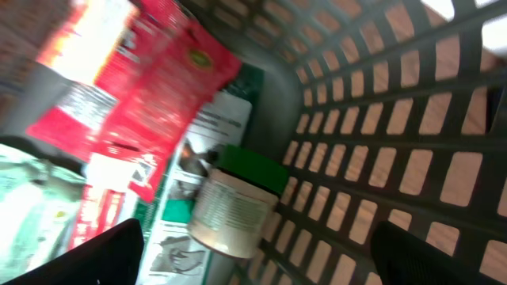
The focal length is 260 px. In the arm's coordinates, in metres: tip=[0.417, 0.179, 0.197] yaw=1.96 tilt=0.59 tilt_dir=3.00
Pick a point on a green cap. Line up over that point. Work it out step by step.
Green cap: pixel (245, 163)
Going straight down, the gripper lands at: (205, 188)
Error right in the picture ≈ 0.032 m
Error up in the picture ≈ 0.021 m
Picture right, in the arm's axes = (cos(yaw), sin(yaw)) = (cos(1.96), sin(1.96)) = (-0.379, 0.925)
Picture up, in the arm's axes = (-sin(yaw), cos(yaw)) = (-0.925, -0.379)
Move = error right * picture right + error up * picture up = 0.032 * (-0.379, 0.925) + 0.021 * (-0.925, -0.379) = (-0.032, 0.022) m
Goal = tip + move = (0.417, 0.179) + (-0.032, 0.022) = (0.385, 0.201) m
Distance to move = sqrt((-0.032)^2 + 0.022^2) = 0.039 m
Already lined up (within 0.02 m)? 0.039 >= 0.02, so no
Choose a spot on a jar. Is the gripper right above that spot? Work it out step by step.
Jar: pixel (243, 187)
Going straight down, the gripper lands at: (205, 188)
Error right in the picture ≈ 0.028 m
Error up in the picture ≈ 0.003 m
Picture right, in the arm's axes = (cos(yaw), sin(yaw)) = (cos(1.96), sin(1.96)) = (-0.379, 0.925)
Picture up, in the arm's axes = (-sin(yaw), cos(yaw)) = (-0.925, -0.379)
Move = error right * picture right + error up * picture up = 0.028 * (-0.379, 0.925) + 0.003 * (-0.925, -0.379) = (-0.013, 0.025) m
Goal = tip + move = (0.417, 0.179) + (-0.013, 0.025) = (0.404, 0.204) m
Distance to move = sqrt((-0.013)^2 + 0.025^2) = 0.028 m
Lined up (within 0.02 m)? 0.028 >= 0.02, so no
